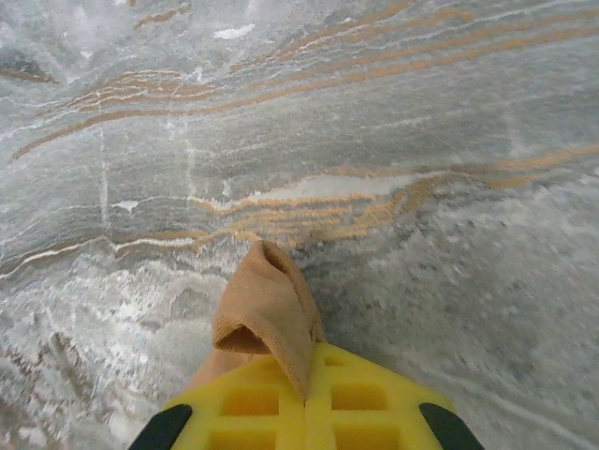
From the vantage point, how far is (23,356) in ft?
0.514

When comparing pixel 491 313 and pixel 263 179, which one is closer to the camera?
pixel 491 313

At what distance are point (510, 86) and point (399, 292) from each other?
0.196ft

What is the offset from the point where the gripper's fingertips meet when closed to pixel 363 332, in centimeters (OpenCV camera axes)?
(1.7, -0.5, 1.2)

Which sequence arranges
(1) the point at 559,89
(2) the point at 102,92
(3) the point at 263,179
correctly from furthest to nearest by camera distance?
(2) the point at 102,92 > (3) the point at 263,179 > (1) the point at 559,89

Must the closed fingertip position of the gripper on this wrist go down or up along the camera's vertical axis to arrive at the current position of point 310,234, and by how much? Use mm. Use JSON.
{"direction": "up", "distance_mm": 33}

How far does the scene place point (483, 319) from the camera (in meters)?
0.095

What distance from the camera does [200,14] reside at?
11.9cm

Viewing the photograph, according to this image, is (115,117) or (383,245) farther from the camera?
(115,117)

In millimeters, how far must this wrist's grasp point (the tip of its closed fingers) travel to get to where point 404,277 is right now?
36

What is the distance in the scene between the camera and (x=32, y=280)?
153mm

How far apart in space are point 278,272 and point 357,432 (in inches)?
1.82

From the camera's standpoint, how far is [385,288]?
0.103 m

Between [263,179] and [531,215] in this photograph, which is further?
[263,179]

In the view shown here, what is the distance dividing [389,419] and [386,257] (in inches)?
1.96

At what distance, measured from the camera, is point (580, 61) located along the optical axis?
8.5cm

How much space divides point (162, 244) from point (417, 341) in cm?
8.9

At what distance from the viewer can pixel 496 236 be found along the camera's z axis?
0.304ft

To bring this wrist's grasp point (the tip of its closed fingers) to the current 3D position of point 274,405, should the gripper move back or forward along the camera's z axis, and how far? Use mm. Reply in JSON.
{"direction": "back", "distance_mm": 21}

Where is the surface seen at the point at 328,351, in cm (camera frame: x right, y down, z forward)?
(0.7, 2.9, 8.6)

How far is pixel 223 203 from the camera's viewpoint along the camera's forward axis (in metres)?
0.119

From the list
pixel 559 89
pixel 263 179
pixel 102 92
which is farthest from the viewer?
pixel 102 92

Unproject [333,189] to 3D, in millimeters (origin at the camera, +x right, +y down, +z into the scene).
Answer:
(10, -10, 107)

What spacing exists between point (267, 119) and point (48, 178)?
9.9 centimetres

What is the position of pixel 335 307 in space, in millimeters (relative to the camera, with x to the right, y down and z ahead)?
(10, 24, 108)

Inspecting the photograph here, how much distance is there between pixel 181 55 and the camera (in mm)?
122

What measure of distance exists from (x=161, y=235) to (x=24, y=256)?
0.073m
